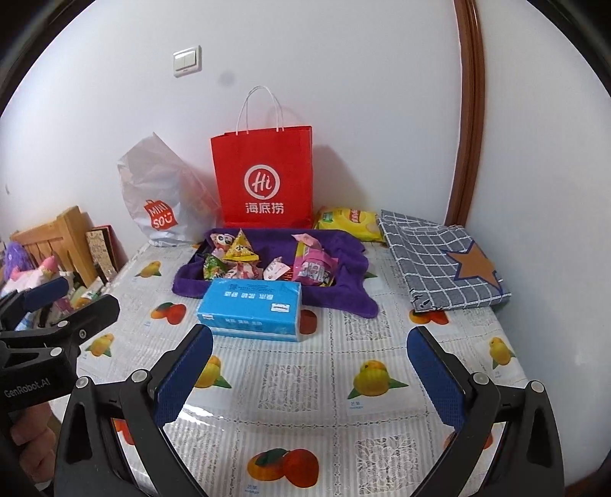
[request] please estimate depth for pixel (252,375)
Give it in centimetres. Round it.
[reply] about 30 centimetres
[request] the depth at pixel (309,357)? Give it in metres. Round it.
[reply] about 0.33 metres
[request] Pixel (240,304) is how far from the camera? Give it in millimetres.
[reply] about 333 millimetres
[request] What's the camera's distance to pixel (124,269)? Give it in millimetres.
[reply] about 487 millimetres
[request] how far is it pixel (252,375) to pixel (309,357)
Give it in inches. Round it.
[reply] about 3 inches
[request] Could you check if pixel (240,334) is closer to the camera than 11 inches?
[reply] no
